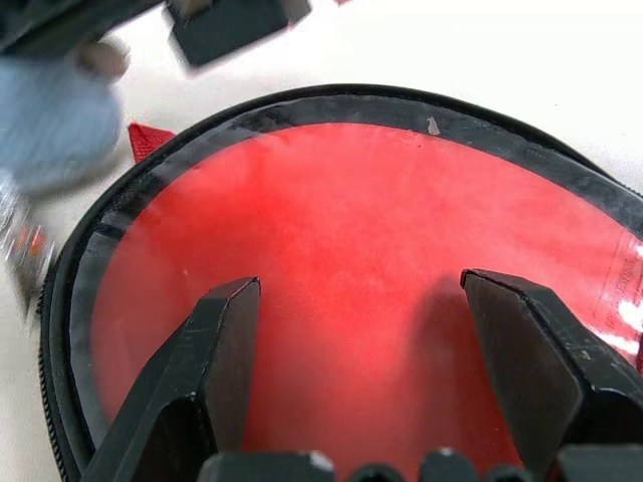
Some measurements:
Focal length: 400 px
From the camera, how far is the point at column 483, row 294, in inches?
About 3.7 in from the camera.
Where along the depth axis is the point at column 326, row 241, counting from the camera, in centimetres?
It's roughly 12.7 cm from the lens.
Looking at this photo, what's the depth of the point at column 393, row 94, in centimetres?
Looks like 16.5 cm.
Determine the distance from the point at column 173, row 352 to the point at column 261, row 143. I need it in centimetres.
That's roughly 10.3 cm.
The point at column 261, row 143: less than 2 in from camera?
No.
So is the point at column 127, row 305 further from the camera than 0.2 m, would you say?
No.
